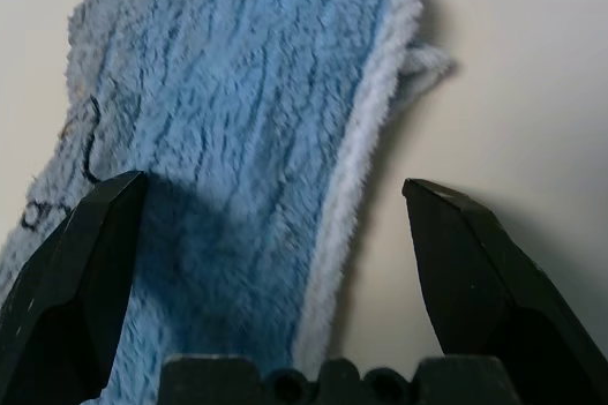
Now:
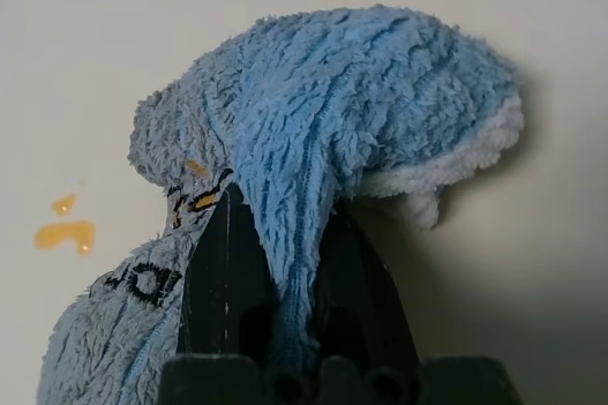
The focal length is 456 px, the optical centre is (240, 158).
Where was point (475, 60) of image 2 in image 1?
moved
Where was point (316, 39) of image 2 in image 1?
moved
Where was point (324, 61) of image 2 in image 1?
moved
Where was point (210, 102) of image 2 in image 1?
moved
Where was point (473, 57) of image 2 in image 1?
moved
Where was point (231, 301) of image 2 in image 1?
on the gripper
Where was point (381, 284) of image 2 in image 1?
on the gripper
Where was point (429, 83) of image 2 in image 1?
moved
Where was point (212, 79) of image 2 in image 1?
moved
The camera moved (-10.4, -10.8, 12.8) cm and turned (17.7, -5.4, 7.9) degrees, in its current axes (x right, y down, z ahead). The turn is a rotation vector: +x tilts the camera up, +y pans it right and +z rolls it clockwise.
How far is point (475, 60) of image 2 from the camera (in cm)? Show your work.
In image 1: it moved, so can't triangulate
Depth by eye ≈ 11.2 cm
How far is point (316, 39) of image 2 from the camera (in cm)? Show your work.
In image 1: it moved, so can't triangulate
Depth by eye ≈ 11.3 cm
